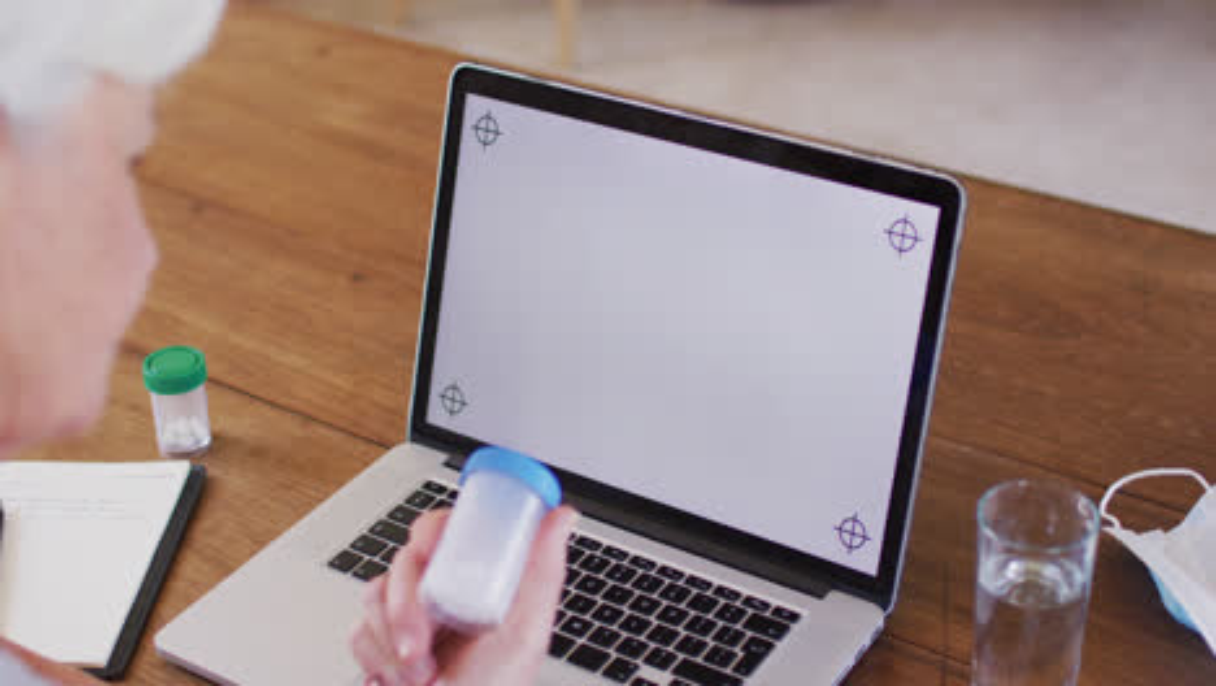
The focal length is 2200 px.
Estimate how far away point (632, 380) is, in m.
1.250
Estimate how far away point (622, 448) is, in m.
1.259
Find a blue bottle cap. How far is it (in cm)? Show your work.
Location: (515, 471)
Opposite edges: (471, 456), (559, 489)
Size in pixels = sqrt((559 - 471)^2 + (489 - 456)^2) = 94 px
Actual size ≈ 4.3 cm
Distance = focal length * actual size / size in pixels = 2200 * 4.3 / 94 = 100.6 cm
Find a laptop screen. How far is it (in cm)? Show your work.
Location: (682, 323)
Opposite edges: (448, 214), (900, 427)
Size in pixels = sqrt((900 - 448)^2 + (427 - 214)^2) = 500 px
Actual size ≈ 27.9 cm
Distance = focal length * actual size / size in pixels = 2200 * 27.9 / 500 = 122.8 cm
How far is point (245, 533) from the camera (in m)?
1.261
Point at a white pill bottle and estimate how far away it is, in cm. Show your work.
Location: (487, 539)
Opposite edges: (450, 627), (523, 456)
Size in pixels = sqrt((523 - 450)^2 + (627 - 456)^2) = 186 px
Actual size ≈ 8.5 cm
Distance = focal length * actual size / size in pixels = 2200 * 8.5 / 186 = 100.5 cm
